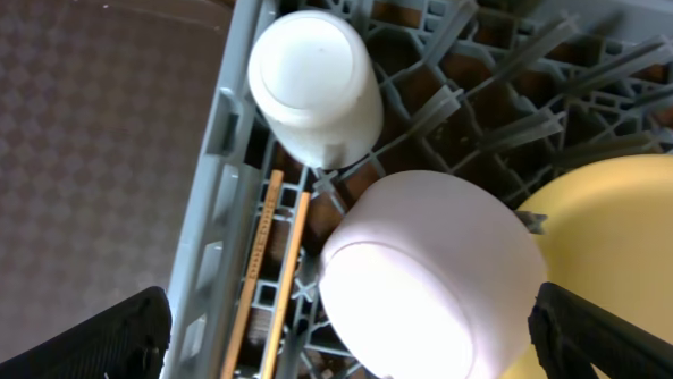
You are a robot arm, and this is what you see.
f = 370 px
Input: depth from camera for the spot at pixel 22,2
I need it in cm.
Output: 26.9 centimeters
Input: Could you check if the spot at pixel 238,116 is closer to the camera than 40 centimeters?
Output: Yes
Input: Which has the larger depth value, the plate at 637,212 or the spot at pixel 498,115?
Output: The spot at pixel 498,115
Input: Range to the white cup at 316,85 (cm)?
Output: 16.6 centimeters
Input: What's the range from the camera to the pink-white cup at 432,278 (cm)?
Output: 15.0 centimeters
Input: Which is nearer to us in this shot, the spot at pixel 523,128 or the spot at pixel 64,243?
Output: The spot at pixel 523,128
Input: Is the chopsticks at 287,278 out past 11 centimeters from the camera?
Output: Yes
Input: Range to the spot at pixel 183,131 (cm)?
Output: 26.8 centimeters
